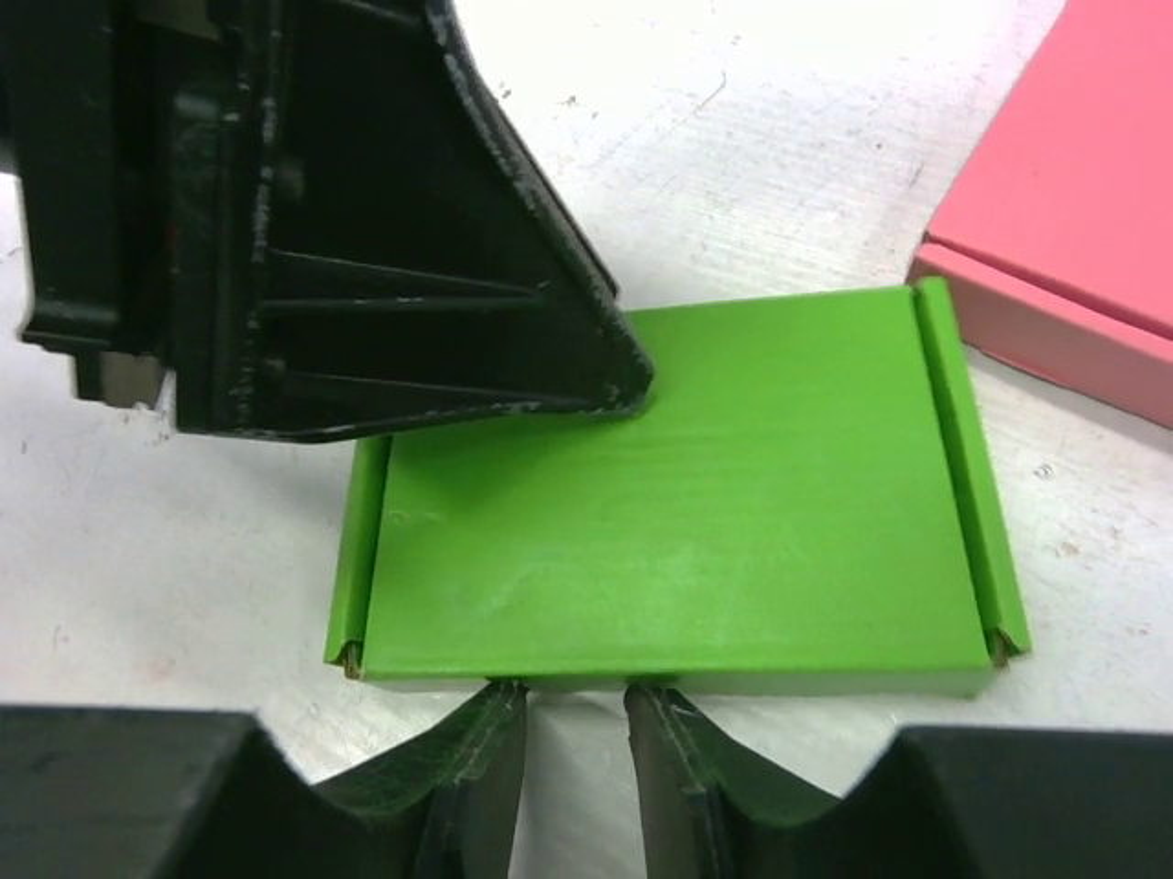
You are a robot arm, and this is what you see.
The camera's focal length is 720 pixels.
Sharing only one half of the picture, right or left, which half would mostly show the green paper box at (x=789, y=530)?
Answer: right
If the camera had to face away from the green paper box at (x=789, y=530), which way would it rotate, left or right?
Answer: left
